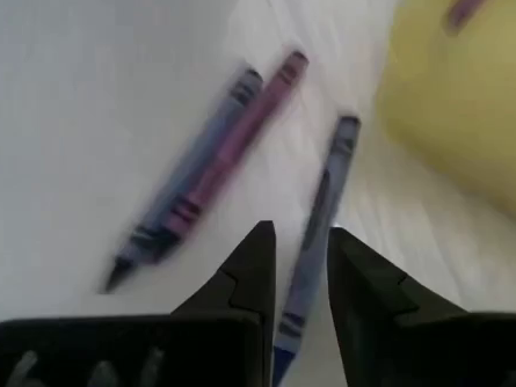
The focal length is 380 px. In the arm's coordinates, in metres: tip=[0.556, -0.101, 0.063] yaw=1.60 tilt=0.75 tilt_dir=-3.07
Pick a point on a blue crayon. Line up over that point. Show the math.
Blue crayon: pixel (321, 203)
Where the gripper would land: (298, 265)
Error right in the image ≈ 0.010 m
Error up in the image ≈ 0.024 m
Image right, in the arm's axes = (cos(yaw), sin(yaw)) = (cos(1.60), sin(1.60)) = (-0.029, 1.000)
Image up, in the arm's axes = (-sin(yaw), cos(yaw)) = (-1.000, -0.029)
Move = error right × image right + error up × image up = 0.010 × (-0.029, 1.000) + 0.024 × (-1.000, -0.029) = (-0.024, 0.009) m
New position = tip + move = (0.556, -0.101) + (-0.024, 0.009) = (0.532, -0.092) m
Distance to move = √((-0.024)² + 0.009²) = 0.026 m
Lined up before the move (within 0.02 m)? 0.026 ≥ 0.02, so no
